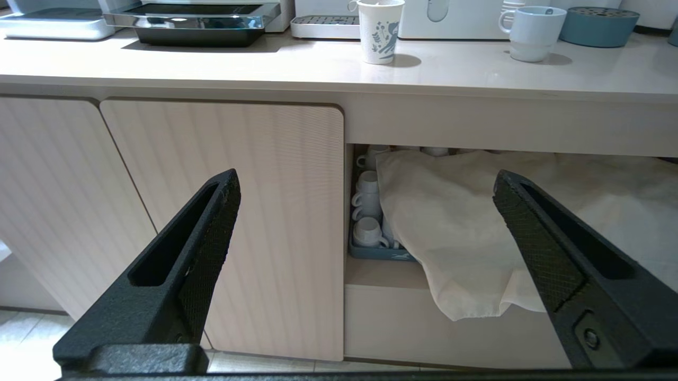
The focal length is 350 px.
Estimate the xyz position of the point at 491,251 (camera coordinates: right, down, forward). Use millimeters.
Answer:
(354, 141, 803)

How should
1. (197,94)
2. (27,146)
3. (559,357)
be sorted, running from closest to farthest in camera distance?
(197,94), (27,146), (559,357)

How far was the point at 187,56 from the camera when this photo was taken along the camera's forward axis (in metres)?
0.618

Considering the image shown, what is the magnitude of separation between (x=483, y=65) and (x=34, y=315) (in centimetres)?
163.7

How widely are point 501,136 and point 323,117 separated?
0.282 m

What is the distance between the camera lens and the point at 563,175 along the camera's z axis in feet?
2.671

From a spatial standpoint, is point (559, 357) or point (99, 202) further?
point (559, 357)

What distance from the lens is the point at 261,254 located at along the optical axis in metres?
0.757

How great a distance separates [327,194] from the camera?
0.630 metres

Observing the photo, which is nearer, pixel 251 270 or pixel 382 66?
pixel 382 66

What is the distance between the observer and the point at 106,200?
0.701m

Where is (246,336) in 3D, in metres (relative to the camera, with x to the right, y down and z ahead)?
(-0.272, 0.425, 0.996)

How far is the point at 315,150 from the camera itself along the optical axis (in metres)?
0.574

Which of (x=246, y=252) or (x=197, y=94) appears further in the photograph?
(x=246, y=252)

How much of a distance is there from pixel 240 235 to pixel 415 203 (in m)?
0.396

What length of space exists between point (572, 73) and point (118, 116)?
736 millimetres

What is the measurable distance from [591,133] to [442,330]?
600mm

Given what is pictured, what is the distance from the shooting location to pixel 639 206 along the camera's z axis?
74.0 centimetres

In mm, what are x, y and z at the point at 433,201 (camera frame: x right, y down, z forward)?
(217, 25, 799)

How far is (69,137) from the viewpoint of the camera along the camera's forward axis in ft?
1.998

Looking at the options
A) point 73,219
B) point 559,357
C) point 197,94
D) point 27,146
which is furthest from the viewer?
point 559,357

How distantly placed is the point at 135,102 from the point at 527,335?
1013 mm

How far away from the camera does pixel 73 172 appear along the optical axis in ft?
2.165
